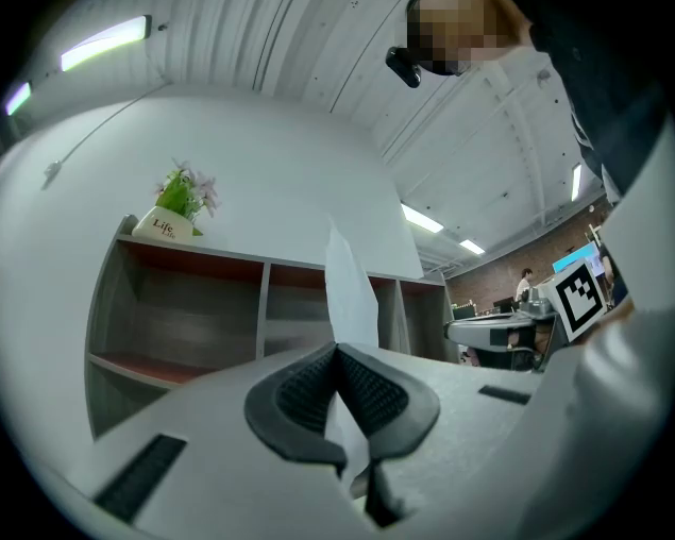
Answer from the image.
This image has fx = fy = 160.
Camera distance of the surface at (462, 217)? about 2550 millimetres
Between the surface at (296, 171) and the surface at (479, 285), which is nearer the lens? the surface at (296, 171)
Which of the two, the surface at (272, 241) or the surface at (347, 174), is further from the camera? the surface at (347, 174)
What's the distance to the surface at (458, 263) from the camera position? about 4265 millimetres
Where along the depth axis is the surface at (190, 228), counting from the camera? about 267 millimetres
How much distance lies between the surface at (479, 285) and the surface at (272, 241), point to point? about 5343 millimetres
